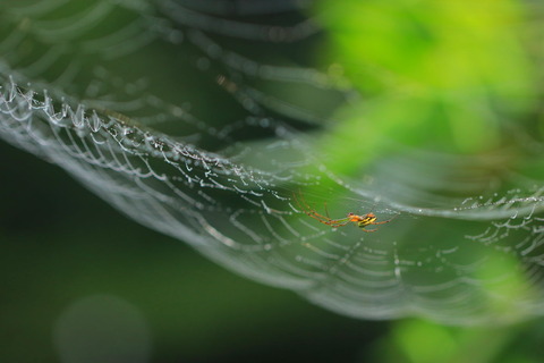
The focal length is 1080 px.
Hey, which is nearer the camera, the point at <384, 177> or the point at <460, 295>? -> The point at <384, 177>.
Compute the depth of the spider at <342, 220> in camera coordinates. -> 9.7 inches.
How much is the distance from the spider at <342, 220> to the point at <532, 180>? -> 1.7 inches.
Let me know the depth of the point at <532, 180>. -> 9.3 inches.
Camera distance of the point at <414, 235>? -> 10.1 inches.
